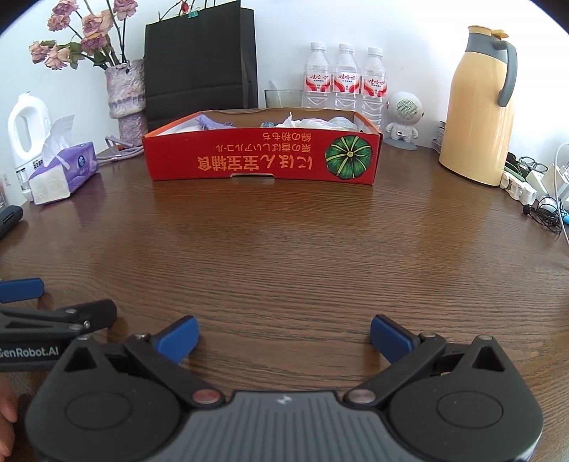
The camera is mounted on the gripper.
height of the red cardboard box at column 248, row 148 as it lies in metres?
It stands 0.068m high.
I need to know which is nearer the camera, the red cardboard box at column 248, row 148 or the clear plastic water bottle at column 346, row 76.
The red cardboard box is the nearer one.
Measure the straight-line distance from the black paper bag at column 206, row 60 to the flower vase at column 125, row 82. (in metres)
Close to 0.227m.
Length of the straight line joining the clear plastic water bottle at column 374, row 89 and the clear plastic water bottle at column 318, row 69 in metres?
The distance is about 0.127m.
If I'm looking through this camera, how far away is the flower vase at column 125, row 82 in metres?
Around 0.450m.
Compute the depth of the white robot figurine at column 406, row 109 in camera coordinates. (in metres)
The white robot figurine at column 406, row 109 sits about 0.461m away.
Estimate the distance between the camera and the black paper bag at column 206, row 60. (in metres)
Roughly 0.422m from the viewpoint.
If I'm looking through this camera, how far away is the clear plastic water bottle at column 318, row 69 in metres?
Roughly 0.457m.
